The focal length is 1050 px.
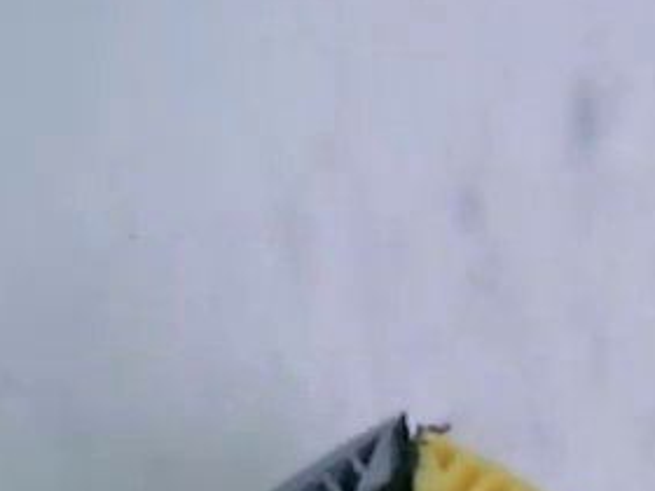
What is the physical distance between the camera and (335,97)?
259 millimetres

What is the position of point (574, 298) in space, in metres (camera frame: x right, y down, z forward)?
(0.051, 0.011, 0.215)

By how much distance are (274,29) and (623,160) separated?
3.88 inches

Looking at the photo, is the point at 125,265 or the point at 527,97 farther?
the point at 125,265

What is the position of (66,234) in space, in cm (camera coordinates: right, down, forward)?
(-6.3, -0.2, 27.0)

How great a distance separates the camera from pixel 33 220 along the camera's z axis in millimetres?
276

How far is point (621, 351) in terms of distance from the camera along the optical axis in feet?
0.678

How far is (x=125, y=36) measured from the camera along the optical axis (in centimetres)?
29.2

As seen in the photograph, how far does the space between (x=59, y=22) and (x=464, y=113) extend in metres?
0.122

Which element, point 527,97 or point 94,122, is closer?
point 527,97

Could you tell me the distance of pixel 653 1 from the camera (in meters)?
0.236

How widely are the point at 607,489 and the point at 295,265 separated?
0.288 feet

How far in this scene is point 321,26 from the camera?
26.9 cm

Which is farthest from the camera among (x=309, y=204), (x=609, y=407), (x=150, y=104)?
(x=150, y=104)

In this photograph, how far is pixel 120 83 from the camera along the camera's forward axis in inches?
11.23

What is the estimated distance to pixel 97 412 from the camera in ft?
0.809

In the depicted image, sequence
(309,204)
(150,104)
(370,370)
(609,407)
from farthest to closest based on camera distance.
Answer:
(150,104)
(309,204)
(370,370)
(609,407)

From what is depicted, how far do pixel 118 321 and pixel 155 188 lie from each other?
35 millimetres

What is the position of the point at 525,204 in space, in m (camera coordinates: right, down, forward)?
(0.043, -0.009, 0.228)

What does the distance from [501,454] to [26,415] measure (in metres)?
0.112

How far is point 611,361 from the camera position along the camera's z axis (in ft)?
0.679
